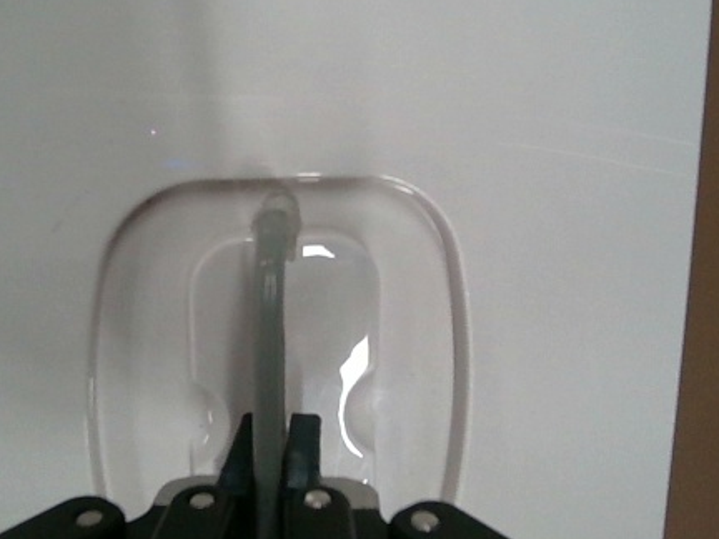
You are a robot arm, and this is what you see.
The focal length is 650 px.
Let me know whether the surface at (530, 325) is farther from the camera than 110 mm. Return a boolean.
True
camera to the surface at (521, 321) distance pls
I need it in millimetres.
187 mm.
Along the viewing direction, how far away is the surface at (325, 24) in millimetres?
159 mm.
